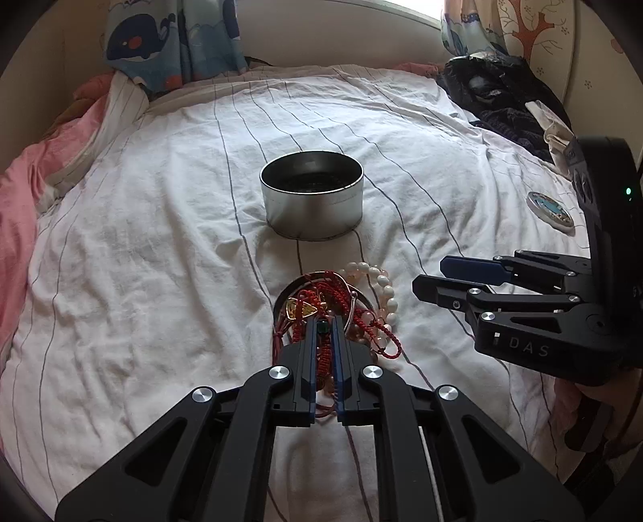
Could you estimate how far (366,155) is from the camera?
12.60 inches

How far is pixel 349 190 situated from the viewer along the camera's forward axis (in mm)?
198

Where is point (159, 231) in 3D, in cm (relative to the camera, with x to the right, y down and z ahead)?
(-14.9, -2.8, 19.6)

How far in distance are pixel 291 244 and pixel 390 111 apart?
56.5 cm

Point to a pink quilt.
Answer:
(20, 193)

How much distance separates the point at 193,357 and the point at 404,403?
0.423 feet

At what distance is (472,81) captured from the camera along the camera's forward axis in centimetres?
54.6

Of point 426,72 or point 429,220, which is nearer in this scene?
point 429,220

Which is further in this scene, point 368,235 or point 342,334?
point 368,235

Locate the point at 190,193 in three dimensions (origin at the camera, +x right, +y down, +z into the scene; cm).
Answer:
(-14.2, -7.5, 24.0)

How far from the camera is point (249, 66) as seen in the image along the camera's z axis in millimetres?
756

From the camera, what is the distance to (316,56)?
810mm

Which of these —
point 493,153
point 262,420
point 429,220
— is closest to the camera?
point 262,420

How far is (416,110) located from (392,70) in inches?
17.81

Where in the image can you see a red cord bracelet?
(324, 353)

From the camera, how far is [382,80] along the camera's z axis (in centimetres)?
72.7

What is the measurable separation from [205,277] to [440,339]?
17.5cm

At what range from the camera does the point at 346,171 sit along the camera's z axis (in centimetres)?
24.4

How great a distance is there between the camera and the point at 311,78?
2.198 ft

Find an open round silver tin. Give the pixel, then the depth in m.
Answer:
(314,217), 0.204 m
